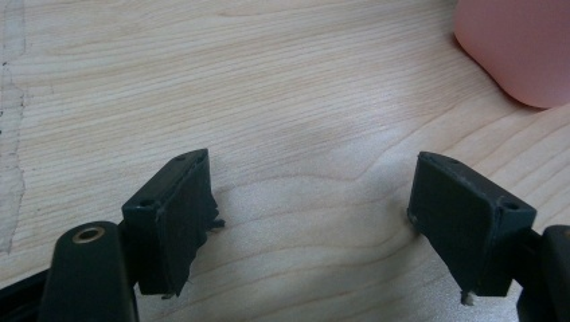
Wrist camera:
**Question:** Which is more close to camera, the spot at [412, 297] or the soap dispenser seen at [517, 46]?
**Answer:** spot at [412, 297]

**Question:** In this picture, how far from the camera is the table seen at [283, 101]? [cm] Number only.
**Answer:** 12.6

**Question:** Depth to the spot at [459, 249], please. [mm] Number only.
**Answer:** 71

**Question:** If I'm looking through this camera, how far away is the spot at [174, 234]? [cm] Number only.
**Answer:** 6.5

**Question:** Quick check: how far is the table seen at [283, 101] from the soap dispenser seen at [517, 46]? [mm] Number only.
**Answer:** 94

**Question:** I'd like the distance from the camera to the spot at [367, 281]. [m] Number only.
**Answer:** 0.092

